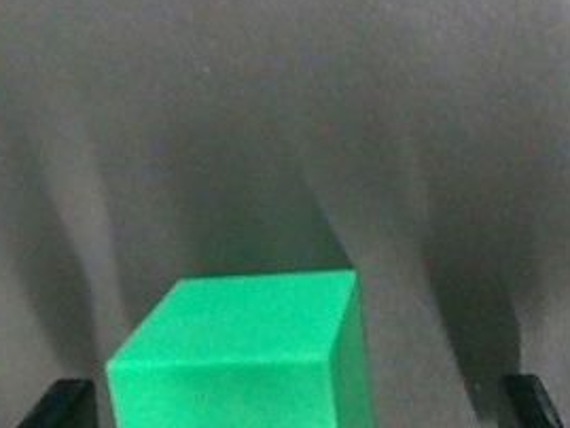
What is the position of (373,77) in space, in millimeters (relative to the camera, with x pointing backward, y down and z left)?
(-143, -24, -16)

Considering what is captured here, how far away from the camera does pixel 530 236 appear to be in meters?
0.146

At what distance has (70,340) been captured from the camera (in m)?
0.168

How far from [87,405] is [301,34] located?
0.078 m

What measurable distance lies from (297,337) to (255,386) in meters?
0.010

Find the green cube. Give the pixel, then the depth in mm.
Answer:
(240,420), 127 mm

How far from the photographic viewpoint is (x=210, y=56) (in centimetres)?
14.7

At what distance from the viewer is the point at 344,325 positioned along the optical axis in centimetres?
13.6

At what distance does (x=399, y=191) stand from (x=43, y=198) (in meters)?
0.068

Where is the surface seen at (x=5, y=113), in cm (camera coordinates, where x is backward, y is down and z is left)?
(-15.8, -1.9, 5.2)

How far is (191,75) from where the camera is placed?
149 mm

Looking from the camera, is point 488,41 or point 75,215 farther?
point 75,215

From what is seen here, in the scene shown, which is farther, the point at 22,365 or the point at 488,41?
the point at 22,365

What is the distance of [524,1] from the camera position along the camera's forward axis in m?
0.135

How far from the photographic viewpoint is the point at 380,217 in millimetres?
150

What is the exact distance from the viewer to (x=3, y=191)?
0.162 m

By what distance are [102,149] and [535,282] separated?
0.274ft
